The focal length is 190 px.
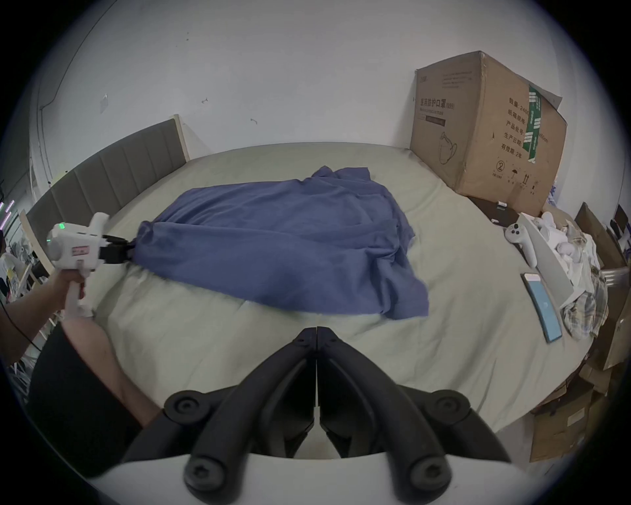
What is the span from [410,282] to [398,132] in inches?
40.51

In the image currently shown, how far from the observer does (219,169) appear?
698 mm

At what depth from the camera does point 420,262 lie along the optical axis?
0.895ft

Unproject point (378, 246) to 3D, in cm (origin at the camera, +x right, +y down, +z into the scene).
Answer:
(9.7, -1.0, 27.5)

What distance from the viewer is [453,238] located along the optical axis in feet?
1.027

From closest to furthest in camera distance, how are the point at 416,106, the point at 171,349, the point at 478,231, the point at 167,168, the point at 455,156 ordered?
the point at 171,349, the point at 478,231, the point at 455,156, the point at 416,106, the point at 167,168

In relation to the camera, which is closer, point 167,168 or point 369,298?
point 369,298

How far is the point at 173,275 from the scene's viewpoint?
0.262 meters

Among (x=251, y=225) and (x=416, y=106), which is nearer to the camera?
(x=251, y=225)

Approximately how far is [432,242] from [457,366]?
22.3cm

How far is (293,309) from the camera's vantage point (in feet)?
0.732

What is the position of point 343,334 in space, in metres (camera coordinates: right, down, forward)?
(0.032, 0.093, 0.198)

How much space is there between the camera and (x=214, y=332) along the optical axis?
0.652ft

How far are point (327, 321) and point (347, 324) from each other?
0.079ft

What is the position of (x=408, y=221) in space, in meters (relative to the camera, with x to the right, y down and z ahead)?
(0.193, -0.066, 0.353)

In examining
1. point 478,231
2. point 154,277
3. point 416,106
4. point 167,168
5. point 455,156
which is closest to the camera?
point 154,277

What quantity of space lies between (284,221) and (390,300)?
0.761ft

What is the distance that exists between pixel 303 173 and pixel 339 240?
1.186 feet

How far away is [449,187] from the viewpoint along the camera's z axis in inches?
19.71

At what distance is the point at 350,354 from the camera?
7.6 cm

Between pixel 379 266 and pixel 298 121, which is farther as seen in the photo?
pixel 298 121

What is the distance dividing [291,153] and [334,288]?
2.444 ft

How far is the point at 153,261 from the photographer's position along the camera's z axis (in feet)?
0.904
